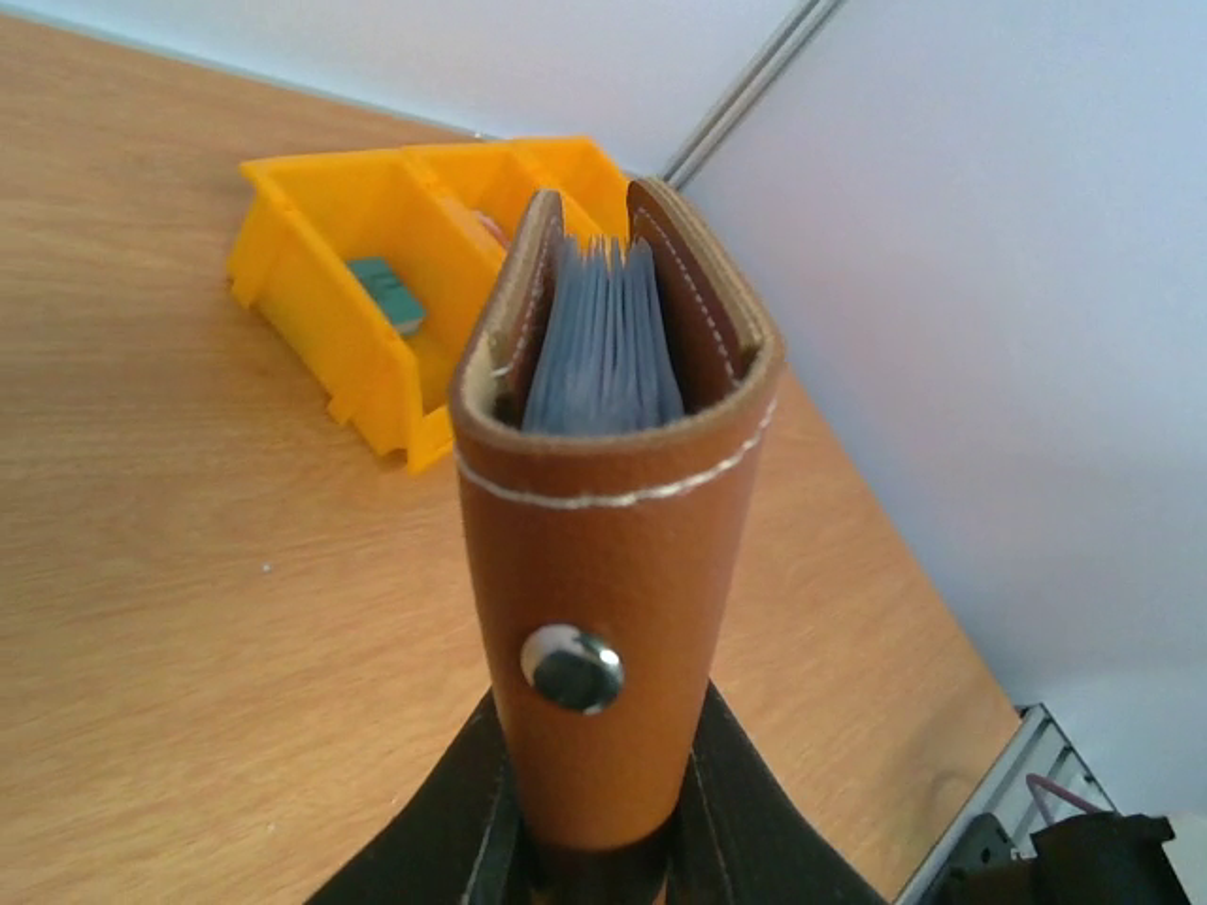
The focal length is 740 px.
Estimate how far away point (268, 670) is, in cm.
32.2
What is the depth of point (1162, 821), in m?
0.392
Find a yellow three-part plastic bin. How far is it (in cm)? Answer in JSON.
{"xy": [400, 206], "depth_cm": 47.3}
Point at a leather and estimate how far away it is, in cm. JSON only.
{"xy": [606, 536], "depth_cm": 4.4}
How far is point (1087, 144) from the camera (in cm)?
64.7
